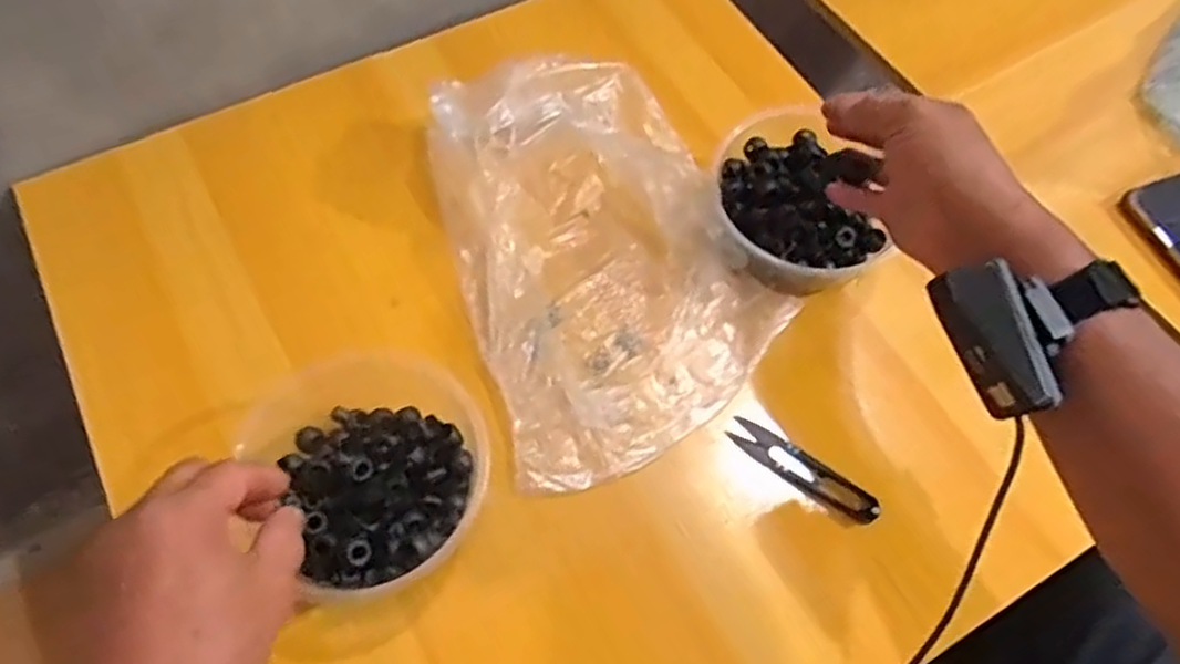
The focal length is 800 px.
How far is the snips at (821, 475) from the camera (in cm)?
50.9
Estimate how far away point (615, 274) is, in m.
0.520
